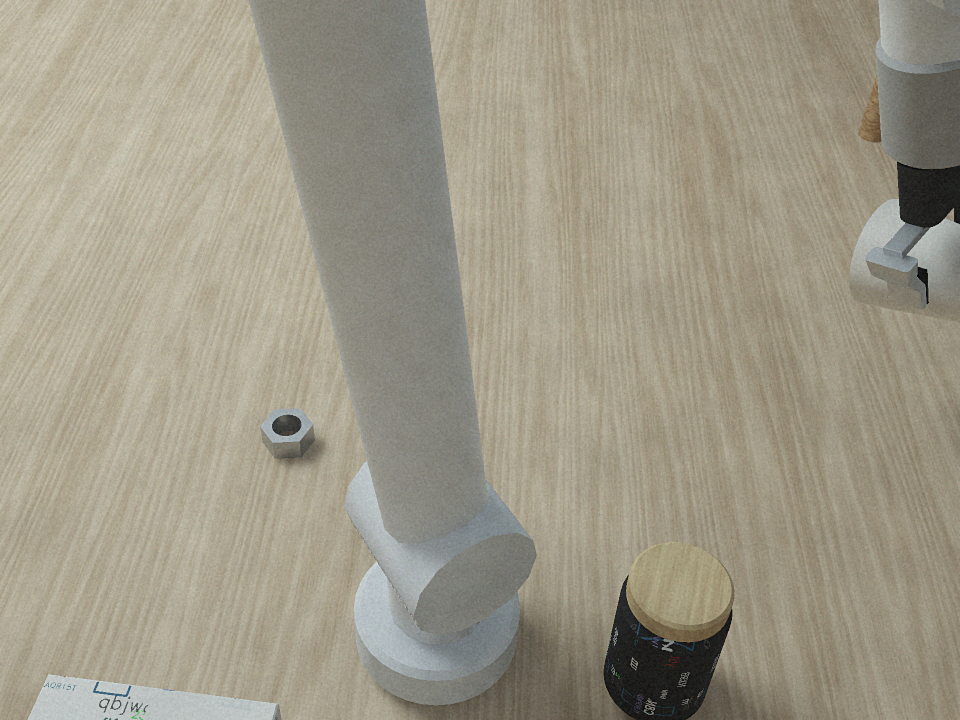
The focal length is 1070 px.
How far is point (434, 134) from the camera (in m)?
0.383
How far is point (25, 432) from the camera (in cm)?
76.2
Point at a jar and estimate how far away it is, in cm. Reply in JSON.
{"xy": [668, 632], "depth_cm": 55.2}
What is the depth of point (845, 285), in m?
0.921
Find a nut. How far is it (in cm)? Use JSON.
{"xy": [290, 442], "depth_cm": 74.3}
